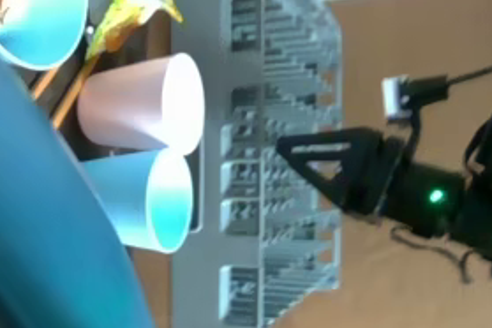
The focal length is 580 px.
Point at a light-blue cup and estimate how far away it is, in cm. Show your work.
Pixel: (140, 182)
Edge pixels: (135, 155), (148, 249)
Size in the image = sqrt((148 - 135)^2 + (249 - 155)^2) = 95 px
Physical size ≈ 6.9 cm
Distance = focal length * physical size / size in the image = 580 * 6.9 / 95 = 42.1 cm
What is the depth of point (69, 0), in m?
0.396
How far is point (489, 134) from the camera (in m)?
0.445
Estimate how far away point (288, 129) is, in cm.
91.0
